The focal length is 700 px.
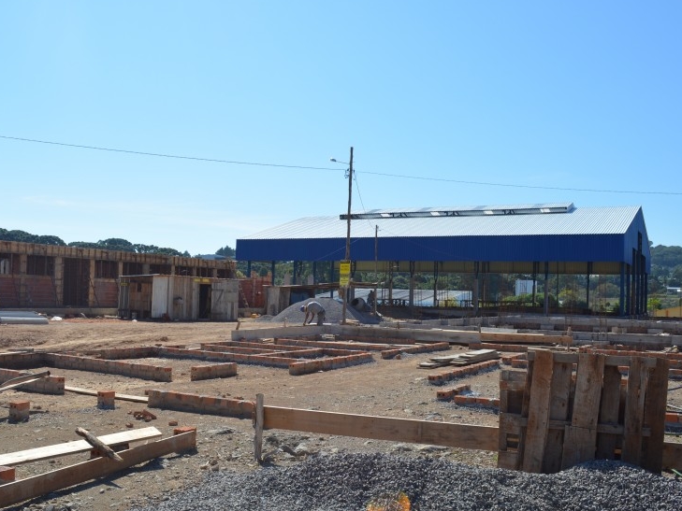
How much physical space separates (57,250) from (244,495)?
32.0m

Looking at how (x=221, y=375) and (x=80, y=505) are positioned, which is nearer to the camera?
(x=80, y=505)

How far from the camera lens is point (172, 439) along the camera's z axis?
23.4 feet

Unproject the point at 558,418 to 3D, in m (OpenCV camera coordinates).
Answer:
(1.80, 1.37, 5.91)

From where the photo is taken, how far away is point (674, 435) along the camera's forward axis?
903 cm

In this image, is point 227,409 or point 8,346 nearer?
point 227,409

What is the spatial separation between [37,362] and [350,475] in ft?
36.2

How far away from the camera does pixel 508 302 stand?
48057 mm

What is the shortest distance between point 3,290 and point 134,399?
1020 inches

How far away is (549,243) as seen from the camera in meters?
36.9

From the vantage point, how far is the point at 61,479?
5.87 m

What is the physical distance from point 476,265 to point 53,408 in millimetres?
32723

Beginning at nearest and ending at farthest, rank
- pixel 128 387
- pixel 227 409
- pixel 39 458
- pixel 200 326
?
pixel 39 458
pixel 227 409
pixel 128 387
pixel 200 326

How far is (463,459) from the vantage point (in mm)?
7232

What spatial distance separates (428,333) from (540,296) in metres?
45.5

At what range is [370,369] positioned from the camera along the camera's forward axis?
14.9 metres

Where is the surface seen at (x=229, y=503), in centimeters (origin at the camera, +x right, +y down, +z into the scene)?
(-87, 196, 540)

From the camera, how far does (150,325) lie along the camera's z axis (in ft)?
90.0

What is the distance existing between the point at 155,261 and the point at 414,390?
31179 mm

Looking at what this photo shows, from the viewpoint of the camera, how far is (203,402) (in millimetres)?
9419

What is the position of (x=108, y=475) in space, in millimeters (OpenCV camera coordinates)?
(-2181, 2070, 6382)

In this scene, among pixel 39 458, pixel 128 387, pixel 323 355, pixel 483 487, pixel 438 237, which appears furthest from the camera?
pixel 438 237

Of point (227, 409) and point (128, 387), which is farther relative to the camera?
point (128, 387)
